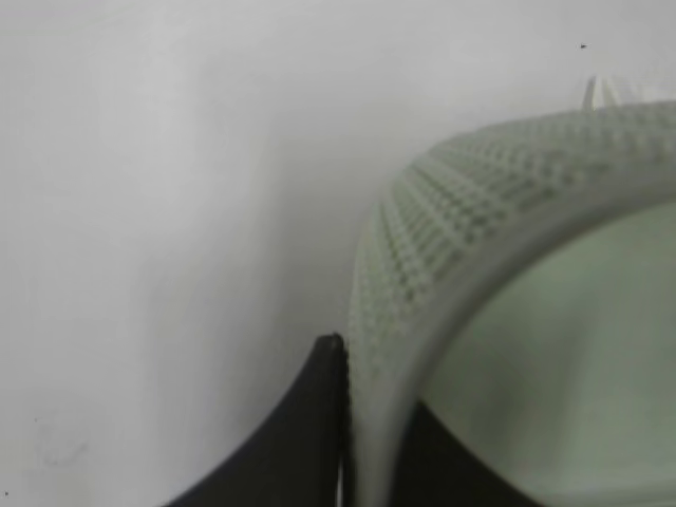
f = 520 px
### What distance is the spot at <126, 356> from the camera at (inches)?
7.0 in.

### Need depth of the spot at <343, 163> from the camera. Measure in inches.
6.8 in.

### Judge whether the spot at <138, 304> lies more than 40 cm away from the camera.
Nope.

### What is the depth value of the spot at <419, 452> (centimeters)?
7.3 cm.

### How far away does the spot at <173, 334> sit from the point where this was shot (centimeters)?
17.8 cm.

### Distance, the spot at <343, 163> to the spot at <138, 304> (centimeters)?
8.3 cm.

